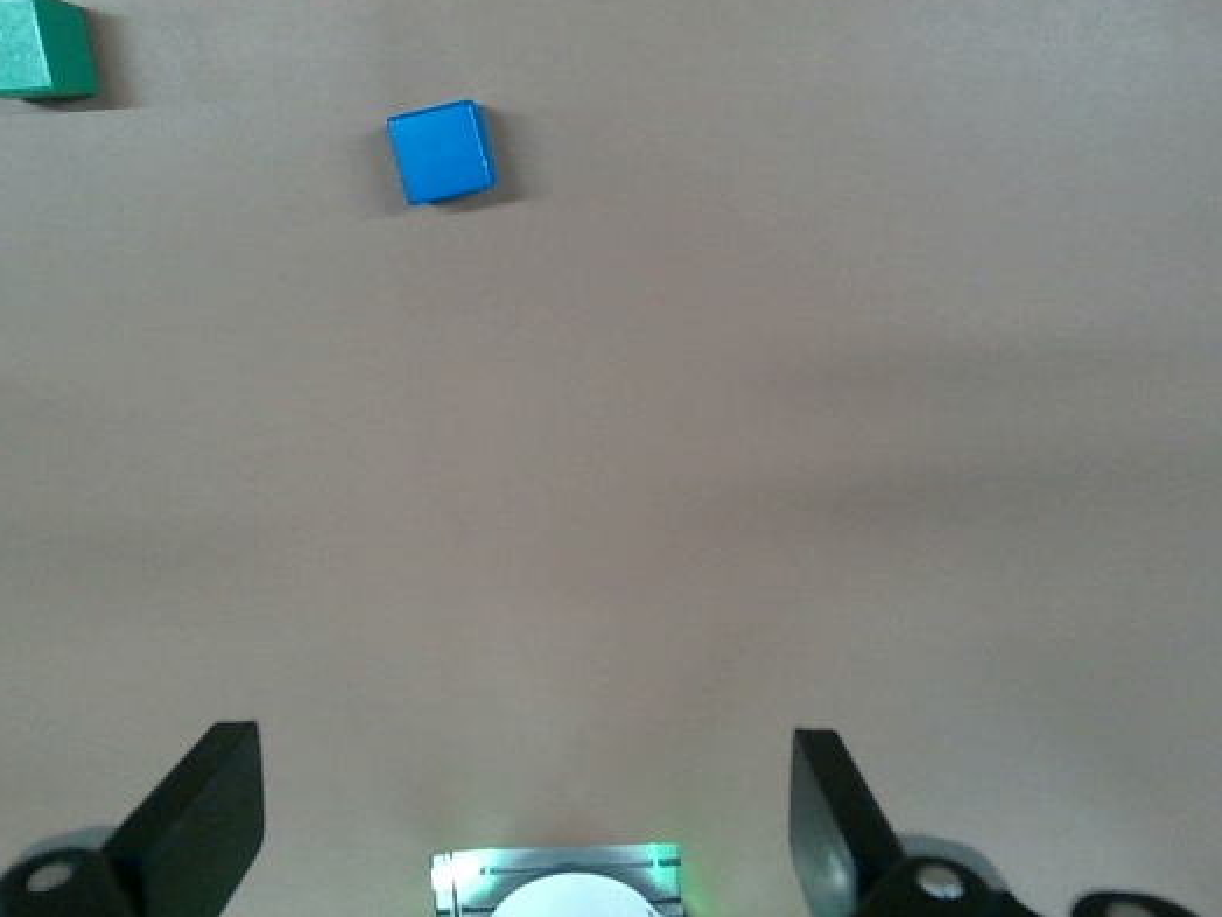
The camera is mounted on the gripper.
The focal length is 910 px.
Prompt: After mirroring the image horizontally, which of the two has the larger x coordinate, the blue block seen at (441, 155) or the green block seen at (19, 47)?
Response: The green block.

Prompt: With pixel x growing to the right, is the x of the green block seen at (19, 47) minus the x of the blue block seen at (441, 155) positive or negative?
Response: Negative.

